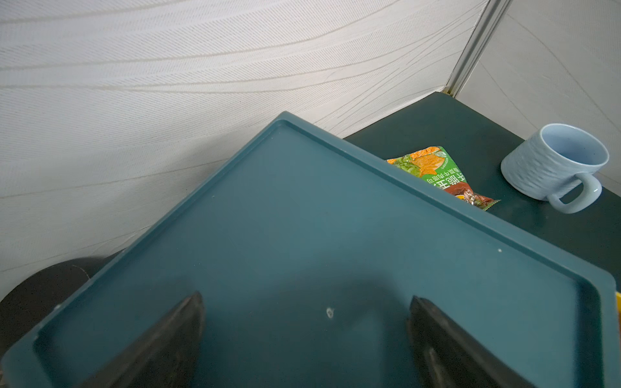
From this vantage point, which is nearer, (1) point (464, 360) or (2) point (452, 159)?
(1) point (464, 360)

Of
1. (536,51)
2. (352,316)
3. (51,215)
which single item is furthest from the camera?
(536,51)

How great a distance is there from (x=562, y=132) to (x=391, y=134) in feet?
0.900

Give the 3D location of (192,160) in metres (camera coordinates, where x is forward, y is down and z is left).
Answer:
(0.336, -0.044, 0.177)

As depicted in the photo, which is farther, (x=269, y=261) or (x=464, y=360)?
(x=269, y=261)

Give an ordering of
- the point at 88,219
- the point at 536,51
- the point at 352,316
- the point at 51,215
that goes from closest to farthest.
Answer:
1. the point at 352,316
2. the point at 51,215
3. the point at 88,219
4. the point at 536,51

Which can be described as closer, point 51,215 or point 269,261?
point 269,261

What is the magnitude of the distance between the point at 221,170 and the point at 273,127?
0.049m

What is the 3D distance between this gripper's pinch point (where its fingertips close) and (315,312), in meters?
0.010

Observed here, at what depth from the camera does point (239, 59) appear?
0.903ft

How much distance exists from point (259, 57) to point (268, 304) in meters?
0.285

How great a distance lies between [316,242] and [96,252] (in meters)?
0.423

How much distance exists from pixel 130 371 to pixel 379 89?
0.502m

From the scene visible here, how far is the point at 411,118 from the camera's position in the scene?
1.675 ft

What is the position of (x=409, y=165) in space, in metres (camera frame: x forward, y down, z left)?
(0.418, -0.047, -0.196)

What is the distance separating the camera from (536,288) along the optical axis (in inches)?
4.16

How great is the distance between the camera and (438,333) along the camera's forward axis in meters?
0.076

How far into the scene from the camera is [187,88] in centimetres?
26.7

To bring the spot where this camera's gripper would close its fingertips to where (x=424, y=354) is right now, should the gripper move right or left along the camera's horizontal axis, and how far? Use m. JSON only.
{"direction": "right", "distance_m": 0.046}

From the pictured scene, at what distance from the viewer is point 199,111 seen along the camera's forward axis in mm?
294

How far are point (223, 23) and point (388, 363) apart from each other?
315 millimetres

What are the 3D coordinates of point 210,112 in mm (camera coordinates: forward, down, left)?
(302, -102, 136)

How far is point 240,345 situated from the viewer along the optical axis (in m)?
0.098

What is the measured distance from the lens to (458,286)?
0.107 metres

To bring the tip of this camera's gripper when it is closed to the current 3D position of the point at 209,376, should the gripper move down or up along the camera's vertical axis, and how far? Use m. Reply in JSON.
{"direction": "down", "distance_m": 0.023}

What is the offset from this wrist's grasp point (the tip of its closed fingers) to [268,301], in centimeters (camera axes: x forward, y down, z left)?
(1.2, 0.0, 2.0)

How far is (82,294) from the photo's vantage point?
4.22 inches
